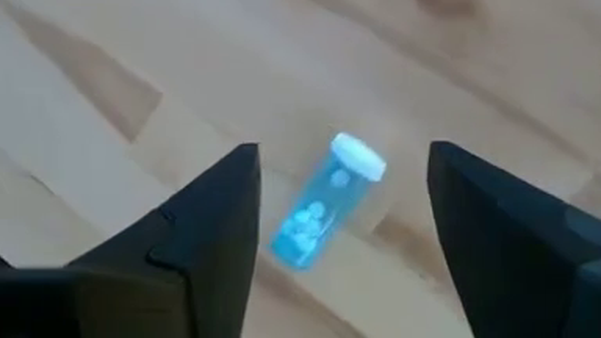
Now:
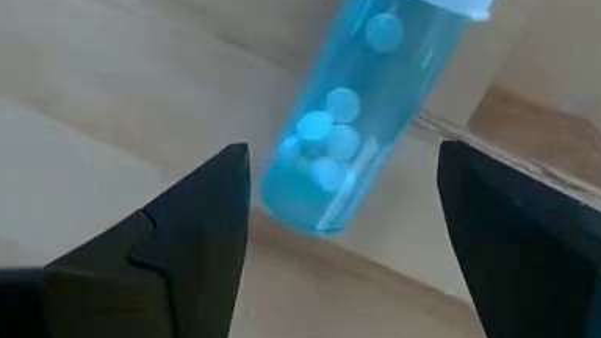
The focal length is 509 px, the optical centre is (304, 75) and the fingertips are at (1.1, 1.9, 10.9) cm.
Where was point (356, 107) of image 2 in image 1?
[322, 212]
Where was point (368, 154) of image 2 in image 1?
[323, 235]
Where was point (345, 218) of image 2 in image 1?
[309, 262]
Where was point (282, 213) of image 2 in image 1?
[280, 255]
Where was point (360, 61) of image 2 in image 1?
[327, 190]
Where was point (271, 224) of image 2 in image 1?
[271, 262]
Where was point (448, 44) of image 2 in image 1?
[363, 190]
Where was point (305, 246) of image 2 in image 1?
[288, 276]
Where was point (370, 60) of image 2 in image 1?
[331, 190]
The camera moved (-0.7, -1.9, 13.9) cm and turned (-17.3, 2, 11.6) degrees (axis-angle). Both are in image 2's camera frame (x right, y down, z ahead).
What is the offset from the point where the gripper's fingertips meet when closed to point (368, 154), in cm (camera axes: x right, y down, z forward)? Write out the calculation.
In image 1: (323, 235)
Lens distortion: small
Without the rotation = (323, 235) rotated by (17.3, -2, -11.6) degrees = (320, 72)
Parallax in y = 72 - 154 = -82 px
Pixels from centre = 72 - 75 = -3 px
Depth = (focal length * move down - pixels from centre * move ahead) / parallax = (509 * (-1.9) - (-3) * 13.9) / (-82) = (-967.1 - (-41.7)) / (-82) = -925.4 / (-82) = 11.3 cm
Right of the camera = (x - centre x) * depth / focal length = (368 - 304) * 11.3 / 509 = 1.4 cm
Down from the camera = (y - centre y) * depth / focal length = (154 - 75) * 11.3 / 509 = 1.8 cm
Offset = (right, down, depth) - fingertips = (1.4, 1.8, 11.3) - (1.1, 1.9, 10.9) = (0.3, -0.1, 0.4) cm
Is that point where the fingertips would close? yes
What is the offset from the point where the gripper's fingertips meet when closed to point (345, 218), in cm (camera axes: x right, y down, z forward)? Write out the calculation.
In image 1: (309, 262)
Lens distortion: small
Without the rotation = (309, 262) rotated by (17.3, -2, -11.6) degrees = (312, 99)
Parallax in y = 99 - 218 = -119 px
Pixels from centre = 99 - 75 = 24 px
Depth = (focal length * move down - pixels from centre * move ahead) / parallax = (509 * (-1.9) - 24 * 13.9) / (-119) = (-967.1 - 333.6) / (-119) = -1300.7 / (-119) = 10.9 cm
Right of the camera = (x - centre x) * depth / focal length = (345 - 304) * 10.9 / 509 = 0.9 cm
Down from the camera = (y - centre y) * depth / focal length = (218 - 75) * 10.9 / 509 = 3.1 cm
Offset = (right, down, depth) - fingertips = (0.9, 3.1, 10.9) - (1.1, 1.9, 10.9) = (-0.2, 1.2, 0.0) cm
Is that point where the fingertips would close? maybe
